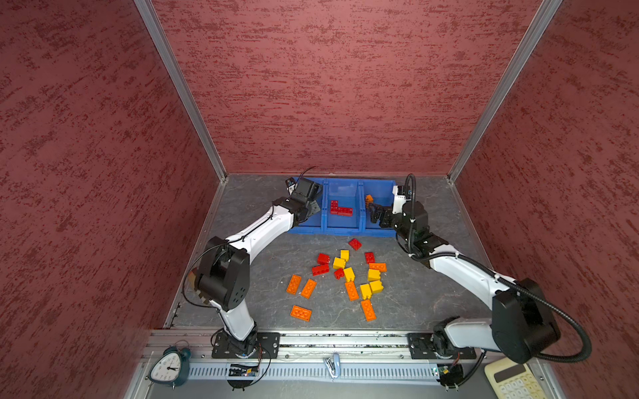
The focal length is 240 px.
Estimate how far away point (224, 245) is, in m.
0.498
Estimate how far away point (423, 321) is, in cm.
80.9
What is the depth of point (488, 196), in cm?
100.9
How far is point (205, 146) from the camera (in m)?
1.109
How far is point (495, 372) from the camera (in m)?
0.694
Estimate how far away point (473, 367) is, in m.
0.712
